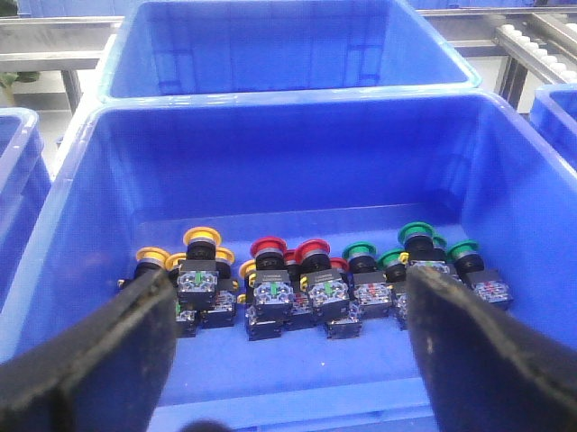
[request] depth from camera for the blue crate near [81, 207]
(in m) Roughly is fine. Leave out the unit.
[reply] 0.37
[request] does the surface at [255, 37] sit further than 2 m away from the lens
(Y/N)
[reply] N
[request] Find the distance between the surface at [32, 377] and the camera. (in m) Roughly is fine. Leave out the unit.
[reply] 0.06
